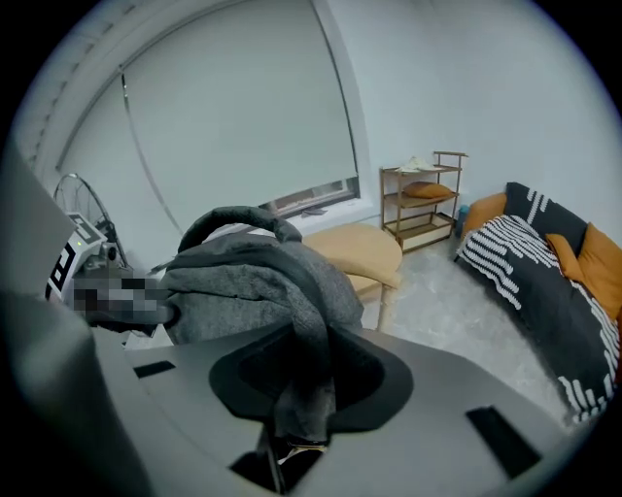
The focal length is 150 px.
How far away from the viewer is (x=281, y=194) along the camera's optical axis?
1.317 m

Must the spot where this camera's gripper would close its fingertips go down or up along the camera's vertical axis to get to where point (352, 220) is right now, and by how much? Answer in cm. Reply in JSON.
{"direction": "up", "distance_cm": 33.1}

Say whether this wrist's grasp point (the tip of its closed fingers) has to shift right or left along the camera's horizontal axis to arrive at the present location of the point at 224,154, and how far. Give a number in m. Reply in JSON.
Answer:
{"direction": "left", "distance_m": 0.750}

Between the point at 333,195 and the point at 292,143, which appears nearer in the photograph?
the point at 292,143

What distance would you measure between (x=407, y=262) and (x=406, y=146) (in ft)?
3.553

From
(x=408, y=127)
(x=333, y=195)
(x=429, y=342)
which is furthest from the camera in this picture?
(x=333, y=195)

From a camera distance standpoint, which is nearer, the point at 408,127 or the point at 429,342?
the point at 429,342

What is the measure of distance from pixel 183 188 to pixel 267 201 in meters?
0.848

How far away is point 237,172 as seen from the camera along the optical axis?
1.136 meters

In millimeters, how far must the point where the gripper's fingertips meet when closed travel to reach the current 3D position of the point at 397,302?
1136

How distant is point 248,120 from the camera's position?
3.048 ft

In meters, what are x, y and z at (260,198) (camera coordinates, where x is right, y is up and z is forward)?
(-0.480, 0.480, 1.300)

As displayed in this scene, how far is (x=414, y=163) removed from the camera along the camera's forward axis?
3.102ft

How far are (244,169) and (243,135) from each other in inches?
11.49

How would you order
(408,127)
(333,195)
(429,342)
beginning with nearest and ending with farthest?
(429,342), (408,127), (333,195)

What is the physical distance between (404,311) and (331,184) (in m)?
1.414

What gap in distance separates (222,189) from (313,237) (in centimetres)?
98.8

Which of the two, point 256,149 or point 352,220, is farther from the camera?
point 352,220

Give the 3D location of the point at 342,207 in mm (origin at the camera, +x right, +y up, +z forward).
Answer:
(310, 438, 1471)

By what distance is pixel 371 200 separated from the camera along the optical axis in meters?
1.322

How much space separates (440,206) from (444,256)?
2.384ft

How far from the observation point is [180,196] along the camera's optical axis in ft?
3.637

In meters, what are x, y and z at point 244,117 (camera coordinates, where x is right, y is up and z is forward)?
(-0.556, 1.083, 0.909)

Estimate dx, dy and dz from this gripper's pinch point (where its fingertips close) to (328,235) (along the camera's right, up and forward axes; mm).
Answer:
(111, 144, 814)

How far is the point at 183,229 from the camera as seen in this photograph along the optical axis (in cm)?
127.5

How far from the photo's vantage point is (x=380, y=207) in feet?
4.360

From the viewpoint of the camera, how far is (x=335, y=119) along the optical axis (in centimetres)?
105.2
